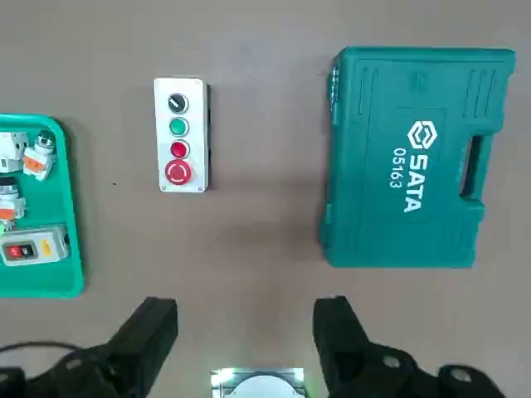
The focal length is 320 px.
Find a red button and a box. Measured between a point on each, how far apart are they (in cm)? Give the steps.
Red button: at (177, 172), depth ≈ 47.9 cm
Box: at (181, 135), depth ≈ 47.6 cm
Offset in the image plane ≈ 5.5 cm
Depth offset = 47.9 − 47.6 = 0.3 cm
Total distance = √(offset in the image plane² + depth offset²) = √(5.5² + 0.3²) = 5.5 cm
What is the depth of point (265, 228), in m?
0.594
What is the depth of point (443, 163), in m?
0.491
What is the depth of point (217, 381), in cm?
68.9
